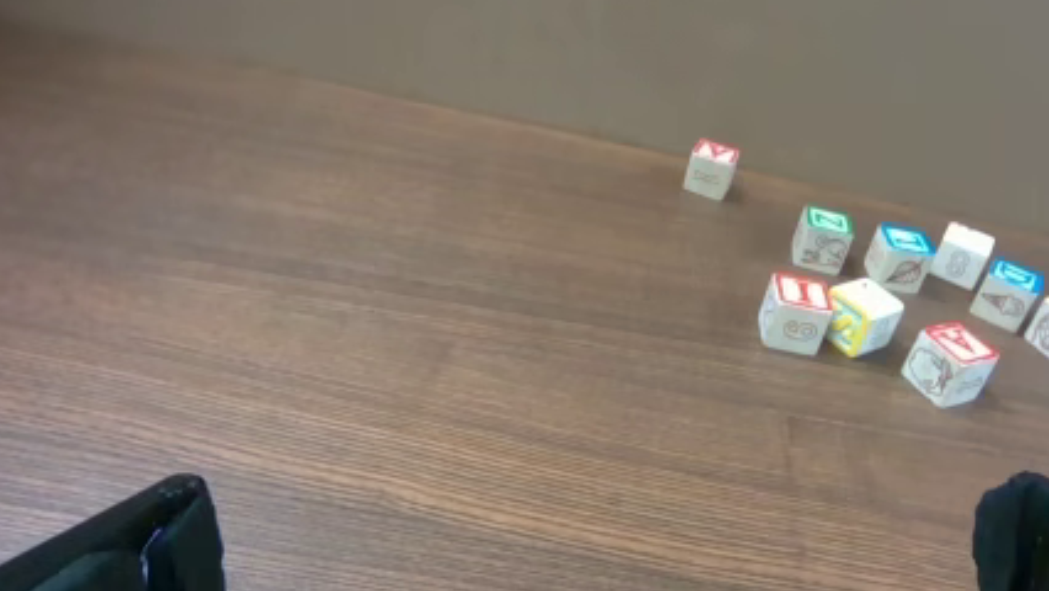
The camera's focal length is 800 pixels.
The width across the pale bird-marked cube at (946, 368) works out to 0.043 metres.
